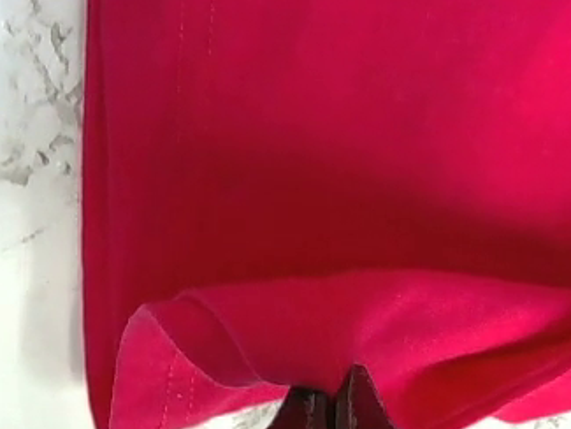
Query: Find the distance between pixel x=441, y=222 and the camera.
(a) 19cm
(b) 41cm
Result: (a)
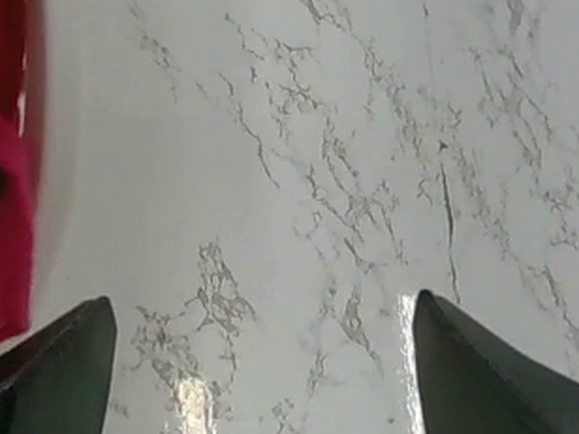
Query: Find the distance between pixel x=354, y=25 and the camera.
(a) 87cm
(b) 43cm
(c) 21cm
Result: (b)
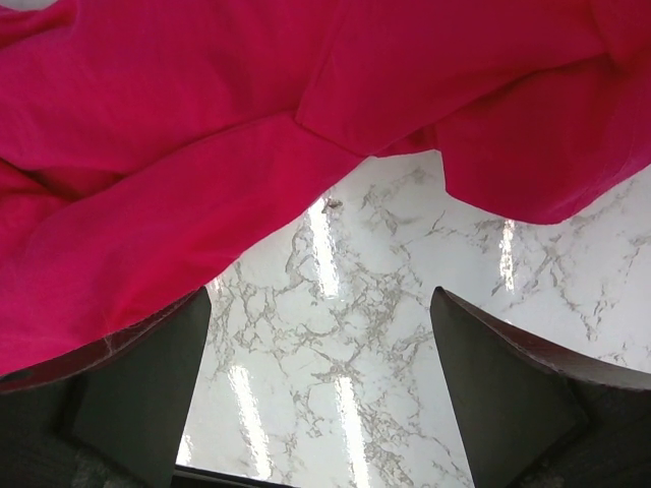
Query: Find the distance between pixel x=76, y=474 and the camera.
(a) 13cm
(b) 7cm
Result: (b)
